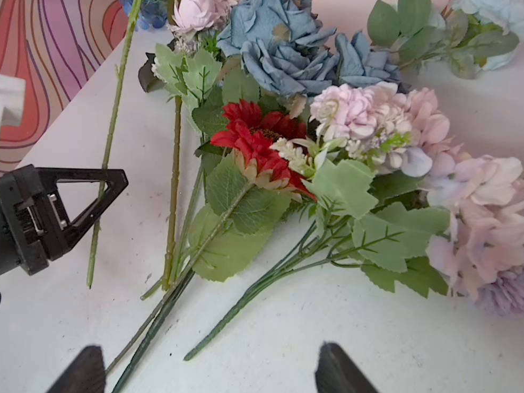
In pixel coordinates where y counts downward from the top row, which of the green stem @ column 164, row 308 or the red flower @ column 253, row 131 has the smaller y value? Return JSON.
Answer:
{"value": "the red flower"}
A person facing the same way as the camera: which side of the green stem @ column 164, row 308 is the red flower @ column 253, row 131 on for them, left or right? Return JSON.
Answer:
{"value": "right"}
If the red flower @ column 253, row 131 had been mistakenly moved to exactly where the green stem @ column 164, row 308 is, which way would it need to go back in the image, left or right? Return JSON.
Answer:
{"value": "right"}
